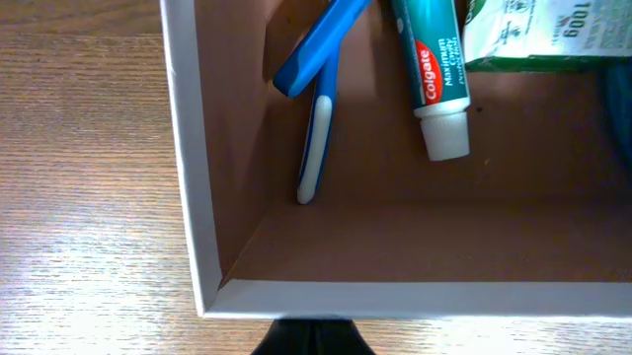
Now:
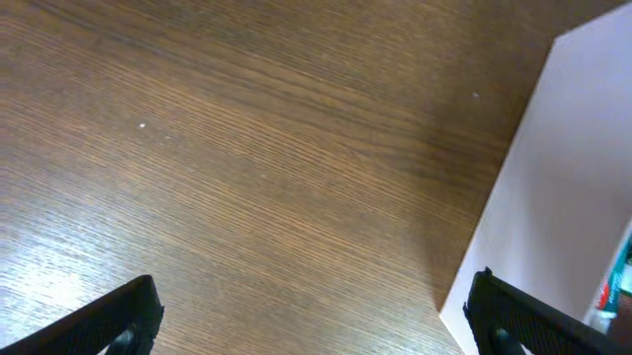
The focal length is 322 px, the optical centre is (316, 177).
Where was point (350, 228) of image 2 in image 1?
[117, 136]
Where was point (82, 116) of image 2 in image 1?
out of view
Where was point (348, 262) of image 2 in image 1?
[136, 179]
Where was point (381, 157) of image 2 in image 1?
[107, 28]
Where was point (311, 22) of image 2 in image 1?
out of view
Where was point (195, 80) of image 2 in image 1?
out of view
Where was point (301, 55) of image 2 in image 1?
out of view
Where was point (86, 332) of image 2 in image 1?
on the gripper
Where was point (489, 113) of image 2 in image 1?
out of view
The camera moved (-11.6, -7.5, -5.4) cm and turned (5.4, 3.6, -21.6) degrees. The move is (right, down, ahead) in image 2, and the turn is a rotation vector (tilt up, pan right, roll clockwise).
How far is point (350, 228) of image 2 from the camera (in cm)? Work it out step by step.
Match in image 1: (117, 136)
Lens distortion: small
With the camera's turn undone = (117, 136) rotated by (-5.4, -3.6, 21.6) degrees = (117, 89)
Parallax in x = 117 - 350 = -233 px
Pixels from centre = 117 - 316 = -199 px
Depth = (focal length · move right - pixels from centre · move ahead) / parallax = (322 · (-11.6) - (-199) · (-5.4)) / (-233) = (-3735.2 - 1074.6) / (-233) = -4809.8 / (-233) = 20.6 cm
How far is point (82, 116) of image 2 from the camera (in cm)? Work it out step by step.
Match in image 1: out of view, so can't triangulate
Depth ≈ 20.6 cm
